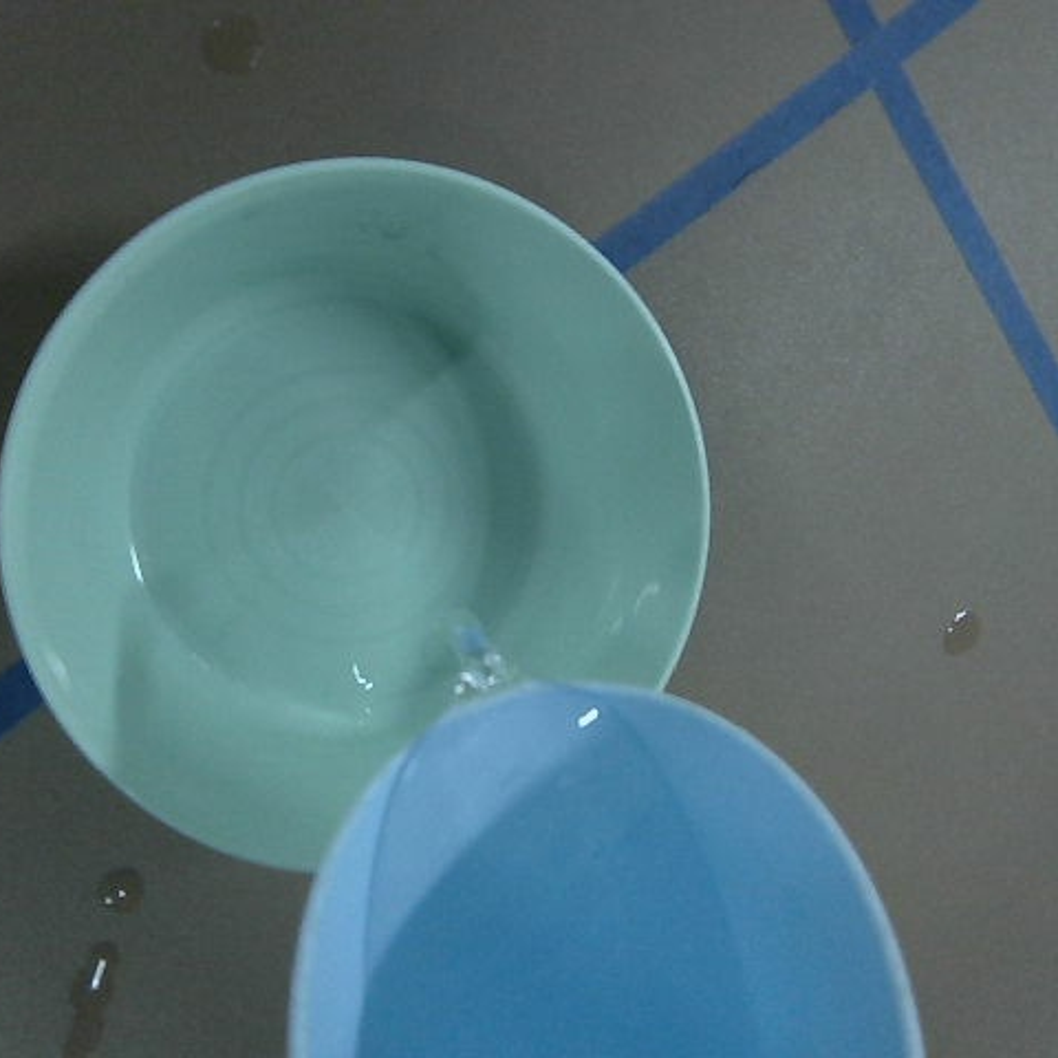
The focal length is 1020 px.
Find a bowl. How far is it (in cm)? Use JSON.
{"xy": [340, 497], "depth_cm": 20.8}
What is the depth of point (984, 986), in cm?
27.6
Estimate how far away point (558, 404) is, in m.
0.21
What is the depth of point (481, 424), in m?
0.21
